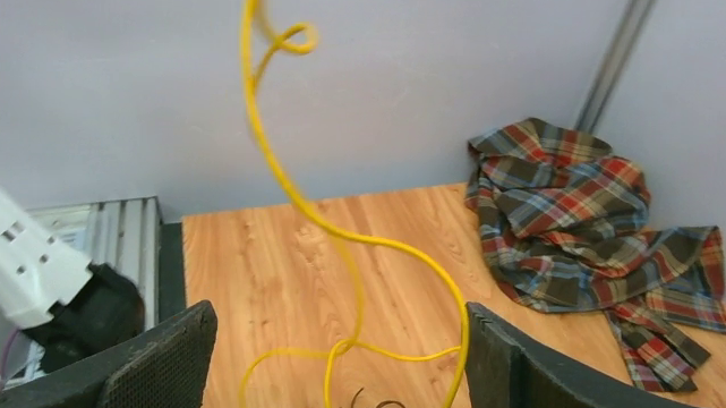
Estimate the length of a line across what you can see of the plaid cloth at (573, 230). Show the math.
True size ≈ 39.6 cm
Opposite edges: (478, 163), (716, 331)
Apparent size = sqrt((716 - 478)^2 + (331 - 163)^2) = 291 px
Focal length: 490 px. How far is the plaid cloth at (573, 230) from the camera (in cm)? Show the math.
Distance = focal length * true size / apparent size = 490 * 39.6 / 291 = 66.7 cm
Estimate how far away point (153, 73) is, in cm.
61.3
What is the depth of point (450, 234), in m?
0.726
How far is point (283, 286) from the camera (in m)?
0.627
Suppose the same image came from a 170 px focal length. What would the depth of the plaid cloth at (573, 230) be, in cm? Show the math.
Distance = focal length * true size / apparent size = 170 * 39.6 / 291 = 23.1 cm
